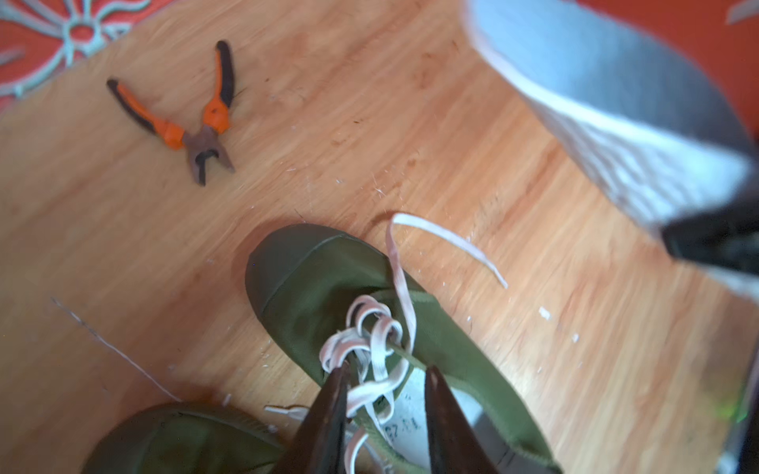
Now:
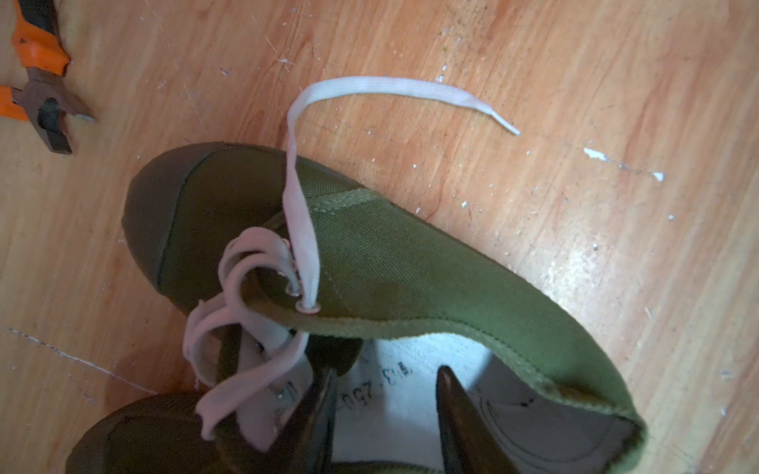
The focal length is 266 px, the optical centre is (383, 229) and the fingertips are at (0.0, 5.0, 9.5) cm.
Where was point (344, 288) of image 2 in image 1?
[421, 349]
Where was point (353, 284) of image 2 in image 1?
[426, 348]
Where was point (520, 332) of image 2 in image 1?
[505, 404]
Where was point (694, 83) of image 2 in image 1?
[594, 292]
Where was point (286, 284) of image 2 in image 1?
[393, 336]
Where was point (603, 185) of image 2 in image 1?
[547, 334]
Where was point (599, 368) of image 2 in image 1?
[542, 439]
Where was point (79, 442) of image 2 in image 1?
[123, 423]
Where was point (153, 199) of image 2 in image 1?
[285, 249]
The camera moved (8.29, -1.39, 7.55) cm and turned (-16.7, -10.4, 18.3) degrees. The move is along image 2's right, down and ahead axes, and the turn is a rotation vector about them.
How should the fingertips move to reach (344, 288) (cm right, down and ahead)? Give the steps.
Same point in image 1: (421, 349)
Lens distortion: small
With the camera's turn undone = (421, 349) rotated by (16.7, 10.4, -18.3) degrees = (490, 245)
Disparity in x = 490 - 344 = 146 px
Pixels from centre = 490 - 383 = 107 px
Depth = (focal length × move right - pixels from centre × move ahead) / disparity = (266 × 8.29 - 107 × 7.55) / 146 = (2205.14 - 807.85) / 146 = 1397.29 / 146 = 9.6 cm
Right of the camera = (x - centre x) × depth / focal length = (344 - 383) × 9.6 / 266 = -1.4 cm
Down from the camera = (y - centre y) × depth / focal length = (288 - 229) × 9.6 / 266 = 2.1 cm
Offset = (right, down, depth) - fingertips = (-1.4, 2.1, 9.6) - (0.0, 5.0, 9.5) = (-1.4, -2.9, 0.1) cm
Between the fingers? no
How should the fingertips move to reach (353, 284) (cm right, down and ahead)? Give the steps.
Same point in image 1: (426, 348)
Lens distortion: small
With the camera's turn undone = (426, 348) rotated by (16.7, 10.4, -18.3) degrees = (495, 242)
Disparity in x = 495 - 353 = 142 px
Pixels from centre = 495 - 383 = 112 px
Depth = (focal length × move right - pixels from centre × move ahead) / disparity = (266 × 8.29 - 112 × 7.55) / 142 = (2205.14 - 845.6) / 142 = 1359.54 / 142 = 9.6 cm
Right of the camera = (x - centre x) × depth / focal length = (353 - 383) × 9.6 / 266 = -1.1 cm
Down from the camera = (y - centre y) × depth / focal length = (284 - 229) × 9.6 / 266 = 2.0 cm
Offset = (right, down, depth) - fingertips = (-1.1, 2.0, 9.6) - (0.0, 5.0, 9.5) = (-1.1, -3.0, 0.1) cm
Between the fingers? no
